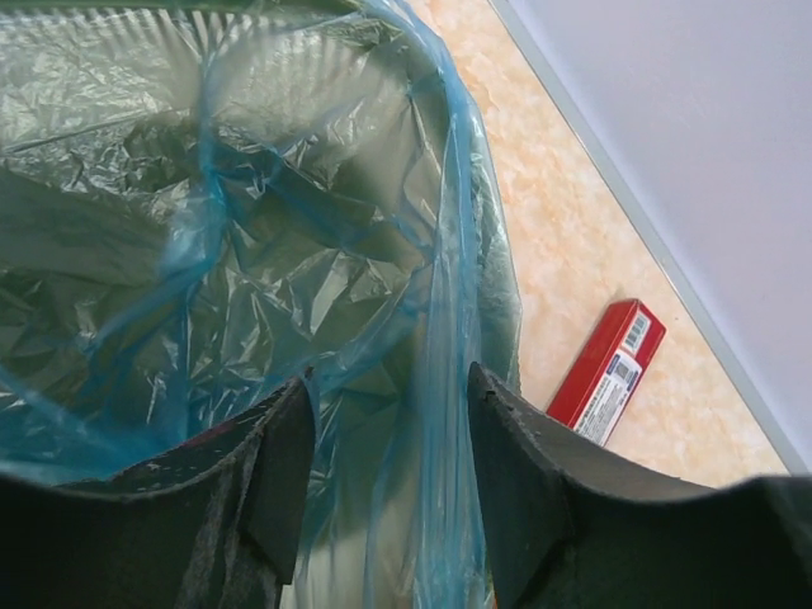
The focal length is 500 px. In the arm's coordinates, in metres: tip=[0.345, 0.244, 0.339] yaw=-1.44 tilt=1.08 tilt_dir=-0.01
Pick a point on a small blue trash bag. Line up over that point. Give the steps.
Small blue trash bag: at (249, 197)
Spot straight below the gripper: (351, 385)
Gap right in the picture ≈ -0.048 m
Gap up in the picture ≈ 0.079 m
Picture right, in the arm's axes = (cos(yaw), sin(yaw)) = (cos(-1.44), sin(-1.44)) = (0.130, -0.991)
Picture up, in the arm's axes = (-sin(yaw), cos(yaw)) = (0.991, 0.130)
Move = gap right * picture right + gap up * picture up = -0.048 * (0.130, -0.991) + 0.079 * (0.991, 0.130) = (0.072, 0.058) m
Target = tip + move = (0.345, 0.244) + (0.072, 0.058) = (0.417, 0.302) m
Length of the move = sqrt(0.072^2 + 0.058^2) = 0.092 m
Lined up to begin with (within 0.02 m)? 0.092 >= 0.02, so no
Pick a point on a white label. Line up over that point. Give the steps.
White label: at (610, 396)
Spot straight below the gripper: (351, 385)
Gap right in the picture ≈ 0.282 m
Gap up in the picture ≈ 0.000 m
Picture right, in the arm's axes = (cos(yaw), sin(yaw)) = (cos(-1.44), sin(-1.44)) = (0.130, -0.991)
Picture up, in the arm's axes = (-sin(yaw), cos(yaw)) = (0.991, 0.130)
Move = gap right * picture right + gap up * picture up = 0.282 * (0.130, -0.991) + 0.000 * (0.991, 0.130) = (0.037, -0.279) m
Target = tip + move = (0.345, 0.244) + (0.037, -0.279) = (0.382, -0.035) m
Length of the move = sqrt(0.037^2 + (-0.279)^2) = 0.281 m
Lined up to begin with (within 0.02 m)? 0.281 >= 0.02, so no
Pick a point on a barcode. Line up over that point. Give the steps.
Barcode: at (638, 330)
Spot straight below the gripper: (351, 385)
Gap right in the picture ≈ 0.322 m
Gap up in the picture ≈ 0.066 m
Picture right, in the arm's axes = (cos(yaw), sin(yaw)) = (cos(-1.44), sin(-1.44)) = (0.130, -0.991)
Picture up, in the arm's axes = (-sin(yaw), cos(yaw)) = (0.991, 0.130)
Move = gap right * picture right + gap up * picture up = 0.322 * (0.130, -0.991) + 0.066 * (0.991, 0.130) = (0.107, -0.311) m
Target = tip + move = (0.345, 0.244) + (0.107, -0.311) = (0.452, -0.067) m
Length of the move = sqrt(0.107^2 + (-0.311)^2) = 0.329 m
Lined up to begin with (within 0.02 m)? 0.329 >= 0.02, so no
